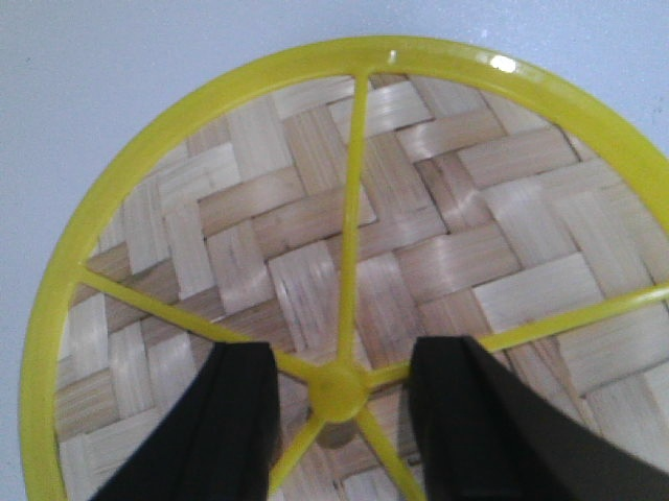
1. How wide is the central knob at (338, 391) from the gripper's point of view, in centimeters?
1.5
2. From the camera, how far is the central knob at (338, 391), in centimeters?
13.7
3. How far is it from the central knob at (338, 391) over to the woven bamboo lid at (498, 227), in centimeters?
6.5
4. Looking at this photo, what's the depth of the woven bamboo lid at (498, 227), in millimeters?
148
